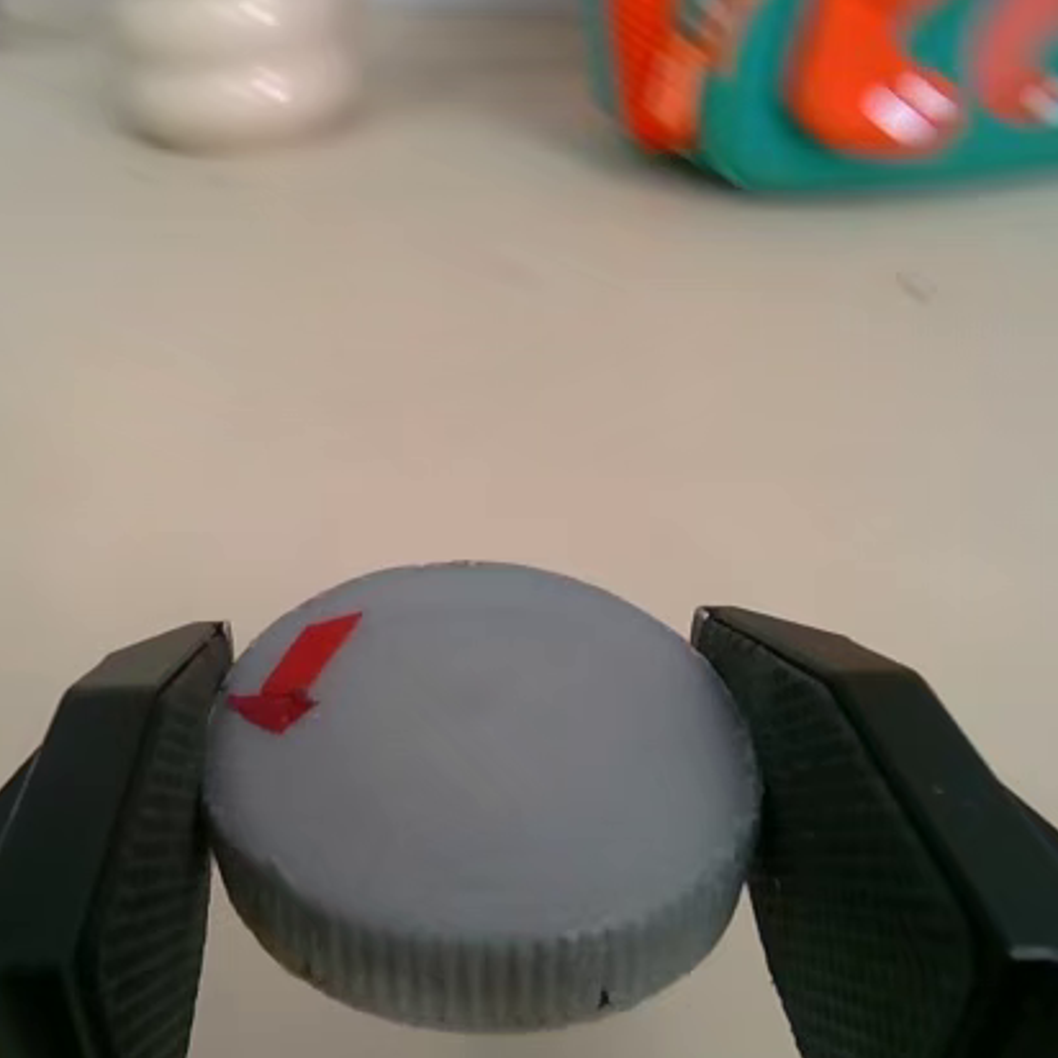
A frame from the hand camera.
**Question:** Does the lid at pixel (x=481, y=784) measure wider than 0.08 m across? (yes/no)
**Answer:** No

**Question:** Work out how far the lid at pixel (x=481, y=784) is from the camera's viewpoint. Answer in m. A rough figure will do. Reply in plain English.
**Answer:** The lid at pixel (x=481, y=784) lies at roughly 0.08 m from the camera.

